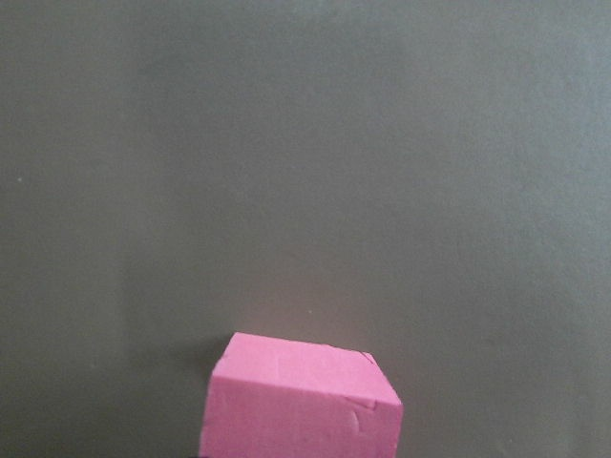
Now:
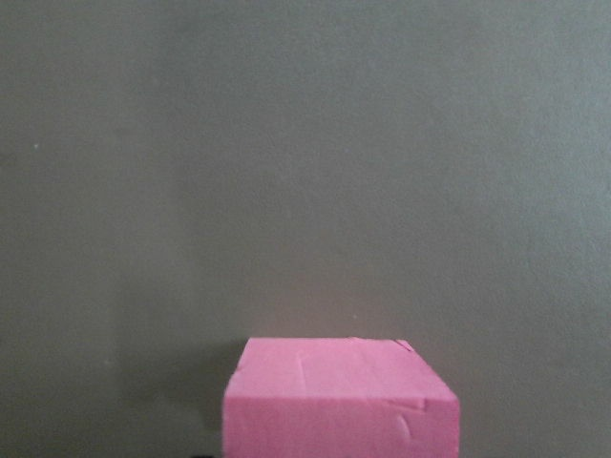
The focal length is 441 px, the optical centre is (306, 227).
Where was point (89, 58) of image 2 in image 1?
[62, 100]
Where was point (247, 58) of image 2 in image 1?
[202, 92]
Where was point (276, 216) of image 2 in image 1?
[235, 228]
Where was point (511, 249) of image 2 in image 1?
[443, 244]
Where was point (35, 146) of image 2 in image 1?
[19, 180]
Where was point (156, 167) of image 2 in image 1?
[127, 192]
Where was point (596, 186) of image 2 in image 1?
[513, 185]
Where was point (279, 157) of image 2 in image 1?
[235, 177]
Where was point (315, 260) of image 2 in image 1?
[272, 264]
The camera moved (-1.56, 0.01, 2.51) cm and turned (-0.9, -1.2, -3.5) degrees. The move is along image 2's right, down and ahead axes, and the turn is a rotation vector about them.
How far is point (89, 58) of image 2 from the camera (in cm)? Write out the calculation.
Same point in image 1: (62, 100)
Lens distortion: small
With the camera's turn undone = (62, 100) rotated by (0.9, 1.2, 3.5) degrees = (81, 80)
Shift in y = 80 - 58 = 22 px
Pixels from centre = 80 - 227 = -147 px
Depth = (focal length * move down - pixels from centre * move ahead) / shift = (441 * 0.01 - (-147) * 2.51) / 22 = (4.41 - (-368.97)) / 22 = 373.38 / 22 = 17.0 cm
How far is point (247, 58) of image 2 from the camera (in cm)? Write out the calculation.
Same point in image 1: (202, 92)
Lens distortion: small
With the camera's turn undone = (202, 92) rotated by (0.9, 1.2, 3.5) degrees = (220, 79)
Shift in x = 220 - 247 = -27 px
Pixels from centre = 220 - 306 = -86 px
Depth = (focal length * move right - pixels from centre * move ahead) / shift = (441 * (-1.56) - (-86) * 2.51) / (-27) = (-687.96 - (-215.86)) / (-27) = -472.1 / (-27) = 17.5 cm
